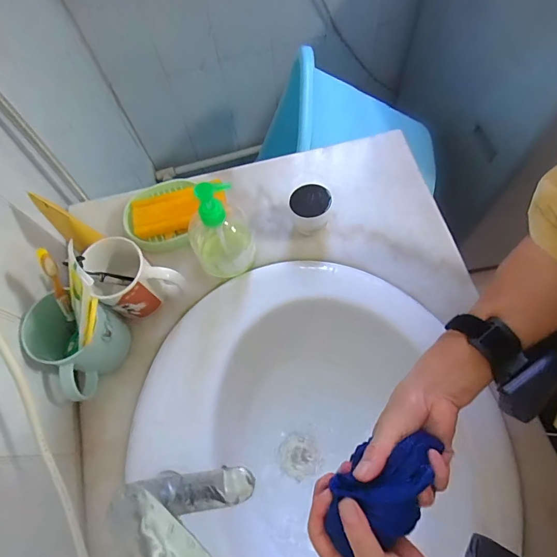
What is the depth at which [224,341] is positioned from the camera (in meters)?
0.54

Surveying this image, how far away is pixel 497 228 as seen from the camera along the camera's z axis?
1.12m

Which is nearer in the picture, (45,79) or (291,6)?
(45,79)

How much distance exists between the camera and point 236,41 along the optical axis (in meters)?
1.13

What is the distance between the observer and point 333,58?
128.6 centimetres

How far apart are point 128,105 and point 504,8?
106.2cm

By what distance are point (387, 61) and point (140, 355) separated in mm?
1249

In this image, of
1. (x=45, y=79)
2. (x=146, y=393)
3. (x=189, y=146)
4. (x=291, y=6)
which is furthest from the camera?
(x=189, y=146)

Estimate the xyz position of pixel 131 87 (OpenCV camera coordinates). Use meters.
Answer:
(-0.420, -0.544, 1.129)

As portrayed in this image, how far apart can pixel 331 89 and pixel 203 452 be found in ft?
2.80

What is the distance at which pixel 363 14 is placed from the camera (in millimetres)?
1150

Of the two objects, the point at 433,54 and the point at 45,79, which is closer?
the point at 45,79

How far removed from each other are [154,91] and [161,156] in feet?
0.81

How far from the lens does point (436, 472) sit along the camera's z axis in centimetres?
35.8

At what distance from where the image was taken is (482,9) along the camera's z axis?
1056 millimetres

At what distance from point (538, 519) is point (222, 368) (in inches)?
16.61

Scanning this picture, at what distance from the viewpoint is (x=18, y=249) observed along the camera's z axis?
0.49 metres

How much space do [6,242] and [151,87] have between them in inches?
33.57

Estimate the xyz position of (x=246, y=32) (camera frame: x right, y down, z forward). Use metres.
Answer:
(-0.091, -0.692, 1.115)

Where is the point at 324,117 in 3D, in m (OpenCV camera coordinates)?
(0.118, -0.415, 1.023)

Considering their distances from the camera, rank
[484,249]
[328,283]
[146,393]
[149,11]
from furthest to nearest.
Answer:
[484,249] → [149,11] → [328,283] → [146,393]

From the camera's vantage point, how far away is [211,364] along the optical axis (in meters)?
0.53

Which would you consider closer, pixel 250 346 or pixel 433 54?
pixel 250 346
